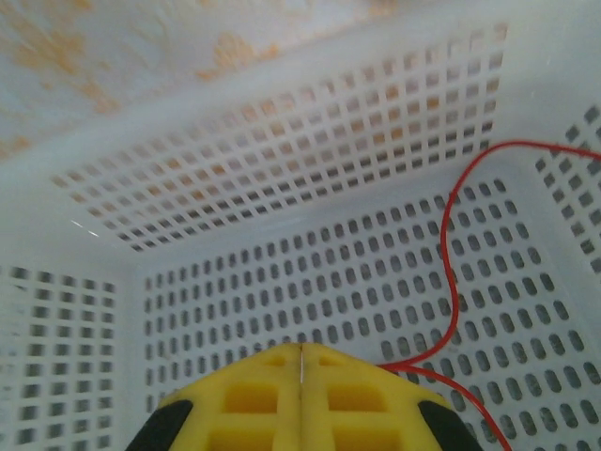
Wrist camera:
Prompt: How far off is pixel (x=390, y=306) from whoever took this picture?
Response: 21.4 cm.

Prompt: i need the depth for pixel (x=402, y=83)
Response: 18.6 cm.

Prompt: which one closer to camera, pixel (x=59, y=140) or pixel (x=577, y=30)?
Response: Pixel (x=577, y=30).

